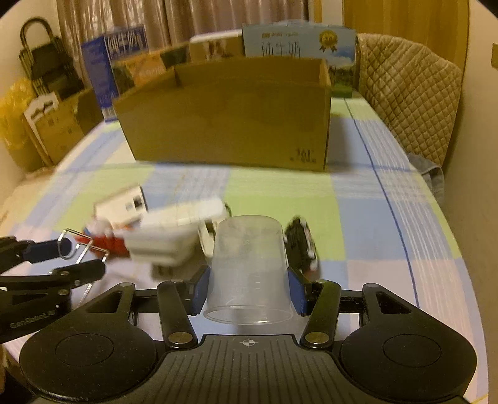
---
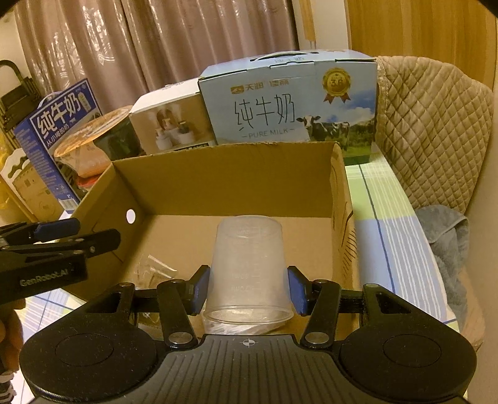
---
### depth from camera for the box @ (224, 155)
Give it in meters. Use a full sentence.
From the viewpoint of this photo, the box @ (224, 155) is 0.280 metres away.

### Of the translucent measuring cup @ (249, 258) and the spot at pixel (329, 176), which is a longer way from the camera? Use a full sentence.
When the translucent measuring cup @ (249, 258) and the spot at pixel (329, 176) are compared by camera distance, the farther is the spot at pixel (329, 176).

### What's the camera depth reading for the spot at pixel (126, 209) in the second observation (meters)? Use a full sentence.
Seen from the camera, the spot at pixel (126, 209) in the second observation lies at a depth of 0.362 metres.

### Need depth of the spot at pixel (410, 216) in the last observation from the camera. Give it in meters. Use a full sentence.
The spot at pixel (410, 216) in the last observation lies at roughly 0.301 metres from the camera.

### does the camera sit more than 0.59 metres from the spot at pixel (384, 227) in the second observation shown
No

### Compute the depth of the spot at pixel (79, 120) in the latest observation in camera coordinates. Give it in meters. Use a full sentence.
The distance between the lens and the spot at pixel (79, 120) in the latest observation is 0.426 metres.

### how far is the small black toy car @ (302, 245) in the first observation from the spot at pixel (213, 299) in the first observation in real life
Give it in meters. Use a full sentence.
The real-world distance between the spot at pixel (213, 299) in the first observation and the small black toy car @ (302, 245) in the first observation is approximately 0.119 metres.

